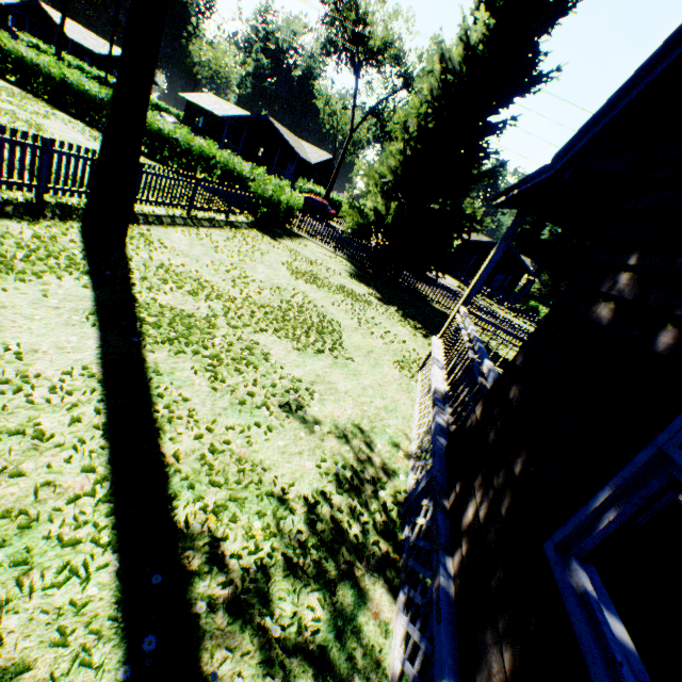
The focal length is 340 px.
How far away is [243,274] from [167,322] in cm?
413

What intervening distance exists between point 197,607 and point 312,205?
104 feet

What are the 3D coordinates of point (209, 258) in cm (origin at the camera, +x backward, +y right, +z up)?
(-941, -363, 228)

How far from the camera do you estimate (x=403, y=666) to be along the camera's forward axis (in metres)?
2.70

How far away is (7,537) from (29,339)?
8.56 feet

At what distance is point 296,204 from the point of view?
1877cm

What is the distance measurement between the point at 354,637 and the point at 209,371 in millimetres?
3686

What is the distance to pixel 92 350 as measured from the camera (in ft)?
14.5

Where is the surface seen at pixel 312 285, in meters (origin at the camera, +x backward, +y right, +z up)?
(-11.78, -0.98, 1.93)

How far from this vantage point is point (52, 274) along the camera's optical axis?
5.45 metres

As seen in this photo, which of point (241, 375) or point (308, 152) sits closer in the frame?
point (241, 375)

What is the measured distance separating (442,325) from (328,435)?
39.0ft

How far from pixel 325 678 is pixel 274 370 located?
4105mm

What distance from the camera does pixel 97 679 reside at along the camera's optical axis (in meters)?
2.08

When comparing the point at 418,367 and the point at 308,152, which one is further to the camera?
the point at 308,152

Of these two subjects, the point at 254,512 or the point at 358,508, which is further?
the point at 358,508

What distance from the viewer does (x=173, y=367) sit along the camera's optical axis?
4859 millimetres

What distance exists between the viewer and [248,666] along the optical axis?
2445mm

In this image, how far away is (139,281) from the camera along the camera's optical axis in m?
6.50

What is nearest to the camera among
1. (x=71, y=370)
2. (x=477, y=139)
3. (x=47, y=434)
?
(x=47, y=434)

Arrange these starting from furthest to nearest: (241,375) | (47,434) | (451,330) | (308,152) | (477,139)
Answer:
1. (308,152)
2. (477,139)
3. (451,330)
4. (241,375)
5. (47,434)

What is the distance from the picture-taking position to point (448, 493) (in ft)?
11.1

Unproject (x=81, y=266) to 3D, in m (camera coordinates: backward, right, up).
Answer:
(-6.00, -4.56, 1.30)
